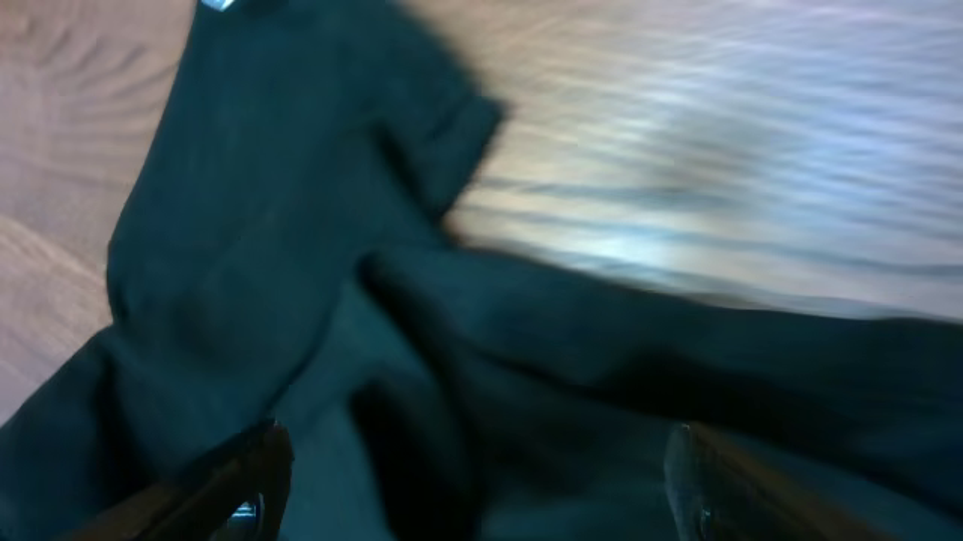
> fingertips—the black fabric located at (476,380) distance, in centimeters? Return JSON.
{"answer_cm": 7.6}
